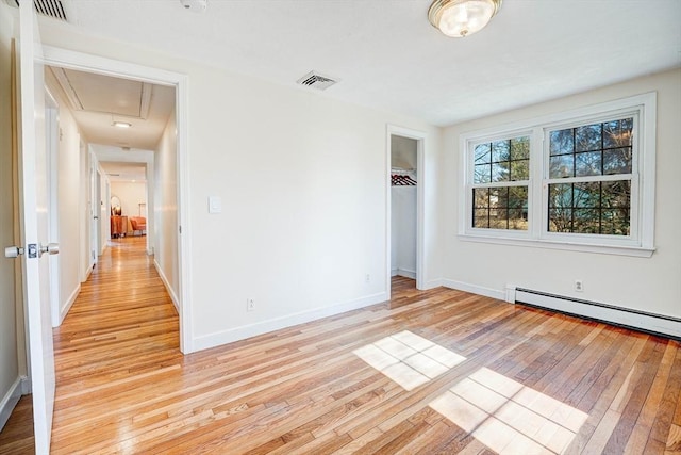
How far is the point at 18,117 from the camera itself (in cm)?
194

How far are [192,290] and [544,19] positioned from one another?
310cm

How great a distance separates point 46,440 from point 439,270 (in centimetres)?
429

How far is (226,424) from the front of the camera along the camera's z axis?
1.71 m

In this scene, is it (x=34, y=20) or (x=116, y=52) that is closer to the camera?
(x=34, y=20)

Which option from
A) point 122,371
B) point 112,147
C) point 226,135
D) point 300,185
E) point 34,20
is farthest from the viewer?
point 112,147

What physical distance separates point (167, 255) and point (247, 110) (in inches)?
107

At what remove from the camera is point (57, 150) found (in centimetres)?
313

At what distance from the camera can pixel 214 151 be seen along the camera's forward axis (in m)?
2.61

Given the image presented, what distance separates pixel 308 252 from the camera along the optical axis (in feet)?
10.6

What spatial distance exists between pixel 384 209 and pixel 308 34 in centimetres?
219

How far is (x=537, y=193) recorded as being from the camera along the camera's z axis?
363 centimetres

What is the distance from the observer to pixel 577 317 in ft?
10.8

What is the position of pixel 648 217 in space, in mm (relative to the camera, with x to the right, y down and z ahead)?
(2796, -87, 2869)

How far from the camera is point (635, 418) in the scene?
5.77ft

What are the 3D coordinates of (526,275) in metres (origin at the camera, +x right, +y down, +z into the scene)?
(2.21, 0.57, 3.76)

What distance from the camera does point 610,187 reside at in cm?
315

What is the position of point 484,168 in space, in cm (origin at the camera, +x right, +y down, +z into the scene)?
(193, -79, 424)

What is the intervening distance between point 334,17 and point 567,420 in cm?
269

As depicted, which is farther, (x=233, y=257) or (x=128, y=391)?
(x=233, y=257)

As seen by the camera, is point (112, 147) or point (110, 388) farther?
point (112, 147)

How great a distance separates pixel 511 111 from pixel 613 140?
1068 mm

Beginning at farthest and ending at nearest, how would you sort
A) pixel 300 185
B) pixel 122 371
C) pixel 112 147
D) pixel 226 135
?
pixel 112 147
pixel 300 185
pixel 226 135
pixel 122 371
